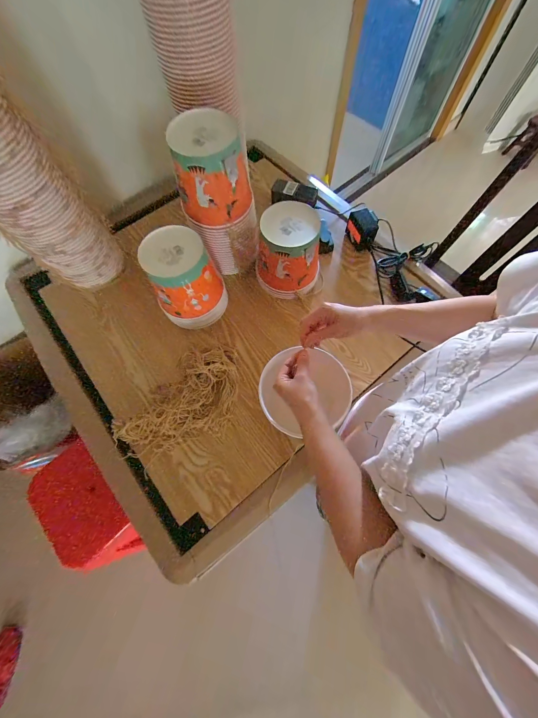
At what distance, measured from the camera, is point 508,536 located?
165 mm

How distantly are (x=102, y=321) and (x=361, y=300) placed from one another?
682mm

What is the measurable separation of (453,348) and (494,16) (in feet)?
6.735

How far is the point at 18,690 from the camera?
40.5cm

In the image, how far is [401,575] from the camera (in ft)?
0.895

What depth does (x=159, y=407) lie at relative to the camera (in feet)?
1.858

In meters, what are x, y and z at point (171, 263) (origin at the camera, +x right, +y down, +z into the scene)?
(-0.194, -0.190, 0.524)

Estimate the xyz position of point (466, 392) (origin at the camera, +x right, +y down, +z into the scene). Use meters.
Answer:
(0.194, 0.033, 0.257)

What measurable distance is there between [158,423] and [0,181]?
0.511 metres

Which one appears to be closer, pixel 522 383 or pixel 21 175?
pixel 522 383

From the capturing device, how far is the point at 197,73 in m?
0.625

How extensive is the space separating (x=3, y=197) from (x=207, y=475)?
0.645m

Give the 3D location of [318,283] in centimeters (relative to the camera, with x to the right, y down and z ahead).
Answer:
(13.2, -20.3, 70.4)

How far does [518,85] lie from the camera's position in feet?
5.484

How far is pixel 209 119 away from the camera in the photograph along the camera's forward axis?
1.551ft

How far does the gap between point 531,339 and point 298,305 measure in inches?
19.08

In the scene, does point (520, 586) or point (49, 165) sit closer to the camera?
point (520, 586)

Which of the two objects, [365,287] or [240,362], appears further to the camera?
[365,287]

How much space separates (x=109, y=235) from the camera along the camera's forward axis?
0.667m

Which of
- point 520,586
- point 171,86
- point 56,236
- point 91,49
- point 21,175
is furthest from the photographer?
point 91,49

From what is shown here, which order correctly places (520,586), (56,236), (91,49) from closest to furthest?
(520,586), (56,236), (91,49)

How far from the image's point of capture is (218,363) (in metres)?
0.591

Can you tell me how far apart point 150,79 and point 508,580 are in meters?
1.297
